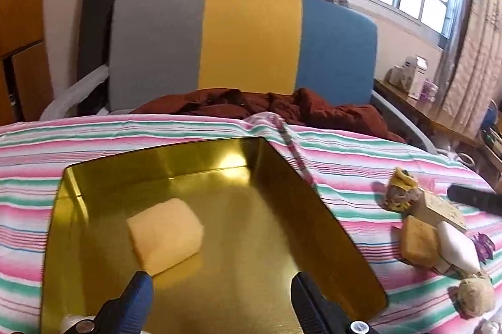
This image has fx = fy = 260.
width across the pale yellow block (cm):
7.2
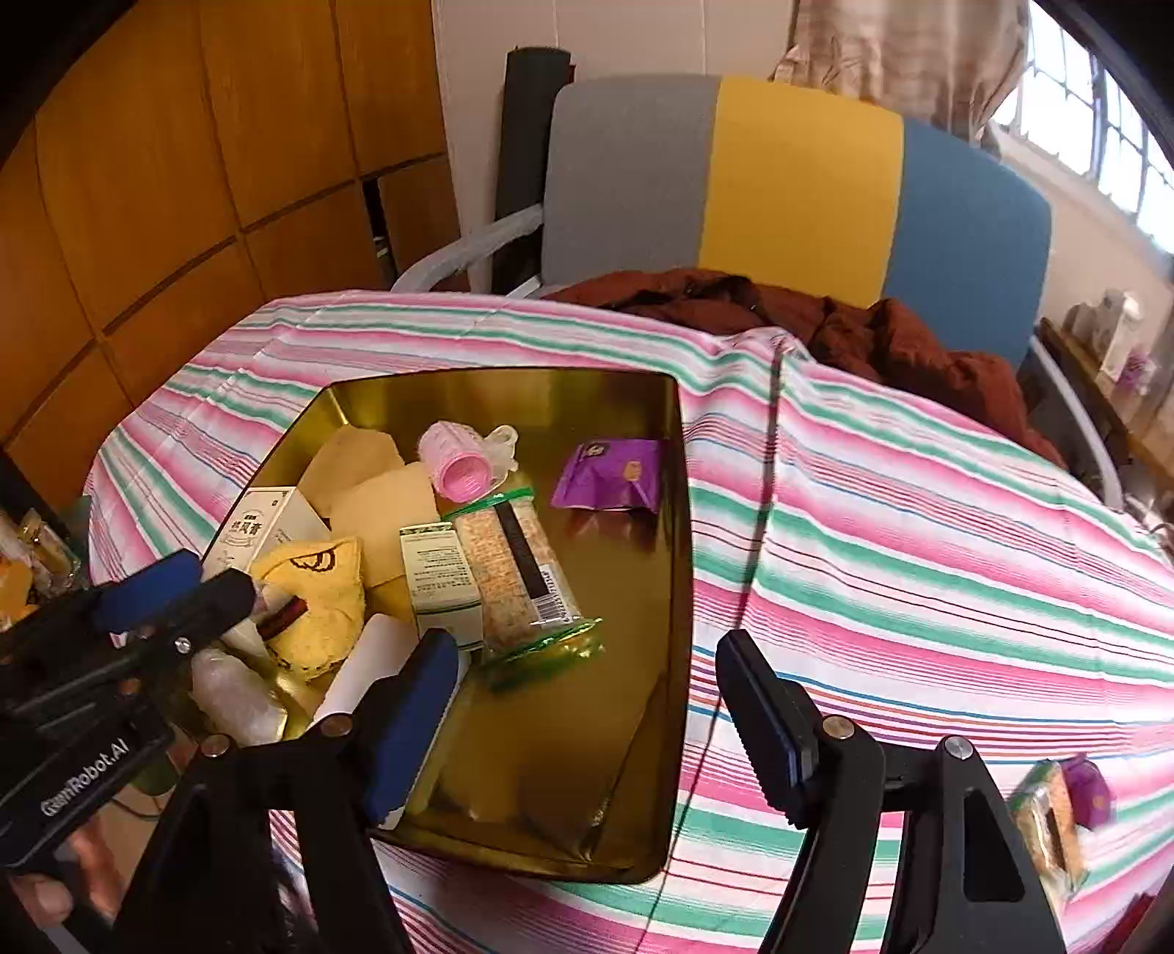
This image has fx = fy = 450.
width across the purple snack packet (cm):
5.7
